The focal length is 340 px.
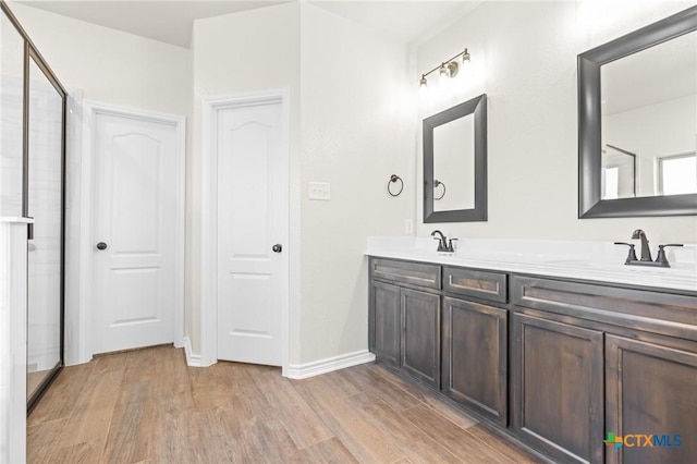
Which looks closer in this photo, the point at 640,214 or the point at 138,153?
the point at 640,214

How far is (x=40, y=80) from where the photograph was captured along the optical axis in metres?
2.24

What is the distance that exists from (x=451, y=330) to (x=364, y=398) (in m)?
0.73

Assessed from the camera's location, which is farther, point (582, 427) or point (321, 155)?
point (321, 155)

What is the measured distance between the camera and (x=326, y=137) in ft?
8.58

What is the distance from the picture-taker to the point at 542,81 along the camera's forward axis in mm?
2053

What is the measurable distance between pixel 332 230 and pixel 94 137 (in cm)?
215

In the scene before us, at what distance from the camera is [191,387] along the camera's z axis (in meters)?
2.32

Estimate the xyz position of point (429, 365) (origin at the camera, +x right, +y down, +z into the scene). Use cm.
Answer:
(51, 84, 214)

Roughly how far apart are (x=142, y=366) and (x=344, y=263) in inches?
70.1

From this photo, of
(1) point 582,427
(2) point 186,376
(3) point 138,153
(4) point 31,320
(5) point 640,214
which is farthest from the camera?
(3) point 138,153

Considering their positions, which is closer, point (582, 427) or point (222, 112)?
point (582, 427)

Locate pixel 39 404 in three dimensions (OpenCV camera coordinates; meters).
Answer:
(-1.88, 1.05, 2.07)

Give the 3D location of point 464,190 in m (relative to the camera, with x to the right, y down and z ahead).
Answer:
(0.88, -0.32, 2.59)

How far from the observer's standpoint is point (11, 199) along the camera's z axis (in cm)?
188

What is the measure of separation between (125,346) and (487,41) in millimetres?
3800

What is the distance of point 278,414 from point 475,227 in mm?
1804

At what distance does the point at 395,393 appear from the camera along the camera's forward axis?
2.24m

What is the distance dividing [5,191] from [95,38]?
5.70 ft

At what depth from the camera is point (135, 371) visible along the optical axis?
2559 mm

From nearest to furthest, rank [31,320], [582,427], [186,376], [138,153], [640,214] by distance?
[582,427], [640,214], [31,320], [186,376], [138,153]

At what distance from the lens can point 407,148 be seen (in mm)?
2994

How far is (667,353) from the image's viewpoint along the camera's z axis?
1.16 meters
